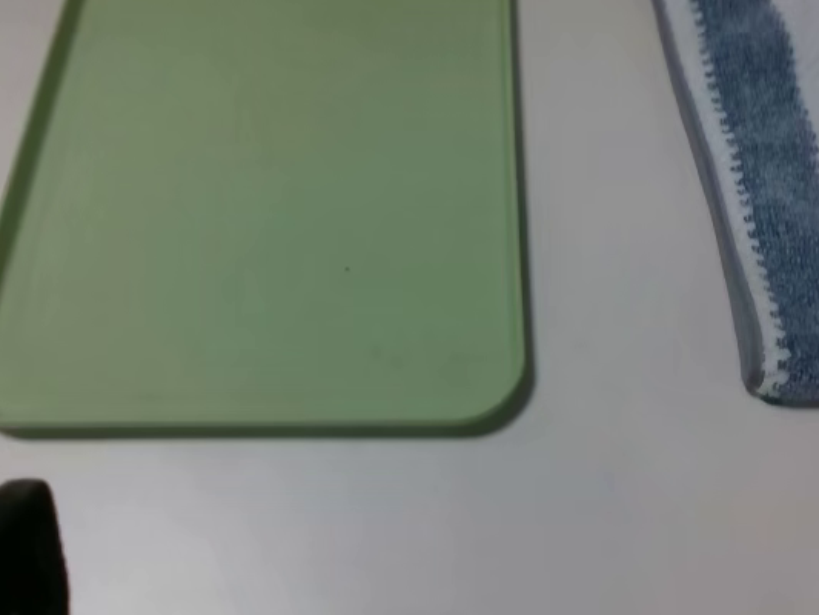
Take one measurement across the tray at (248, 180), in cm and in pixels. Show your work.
Real span: about 25.8 cm
Edges: (11, 185), (518, 185)
Apparent span = 518 - 11 = 507 px
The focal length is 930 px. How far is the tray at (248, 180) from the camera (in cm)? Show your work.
Depth = focal length * real span / apparent span = 930 * 25.8 / 507 = 47.3 cm
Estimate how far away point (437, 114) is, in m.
0.498
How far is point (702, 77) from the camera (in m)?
0.502
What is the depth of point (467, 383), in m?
0.412
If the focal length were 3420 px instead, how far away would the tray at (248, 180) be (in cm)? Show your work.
Depth = focal length * real span / apparent span = 3420 * 25.8 / 507 = 174.0 cm
